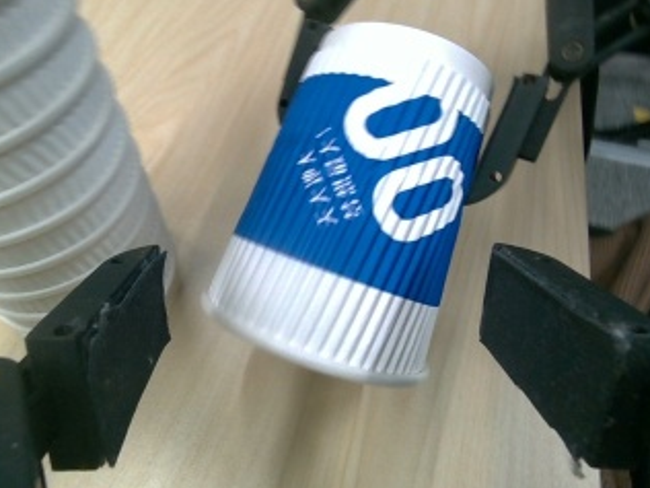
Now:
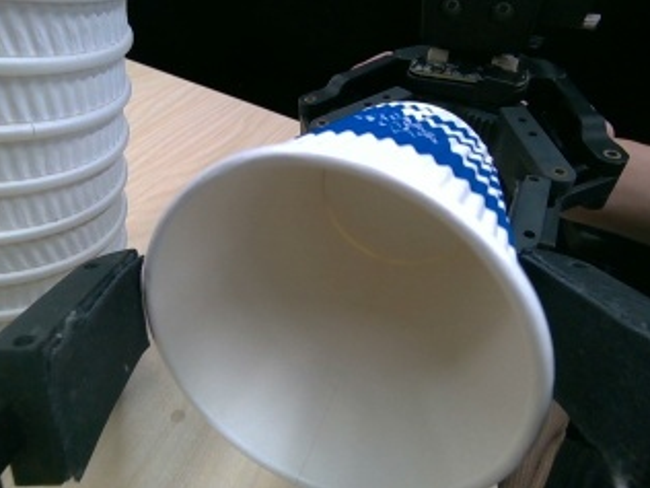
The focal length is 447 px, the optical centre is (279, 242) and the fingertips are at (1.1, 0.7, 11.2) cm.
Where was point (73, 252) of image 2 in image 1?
[83, 191]
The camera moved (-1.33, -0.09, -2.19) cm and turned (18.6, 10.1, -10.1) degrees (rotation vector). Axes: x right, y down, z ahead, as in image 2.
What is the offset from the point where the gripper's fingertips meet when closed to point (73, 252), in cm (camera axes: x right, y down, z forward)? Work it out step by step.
Match in image 1: (83, 191)
Lens distortion: small
With the camera's turn undone = (83, 191) rotated by (-18.6, -10.1, 10.1) degrees = (-21, 294)
Parallax in x = -21 - 73 = -94 px
Pixels from centre = -21 - 279 = -300 px
Depth = (focal length · move right - pixels from centre · move ahead) / parallax = (447 · (-1.33) - (-300) · (-2.19)) / (-94) = (-594.51 - 657) / (-94) = -1251.51 / (-94) = 13.3 cm
Right of the camera = (x - centre x) · depth / focal length = (73 - 279) · 13.3 / 447 = -6.1 cm
Down from the camera = (y - centre y) · depth / focal length = (252 - 242) · 13.3 / 447 = 0.3 cm
From the fingertips = (right, down, depth) - fingertips = (-6.1, 0.3, 13.3) - (1.1, 0.7, 11.2) = (-7.2, -0.4, 2.1) cm
Is that point where the fingertips would close? no
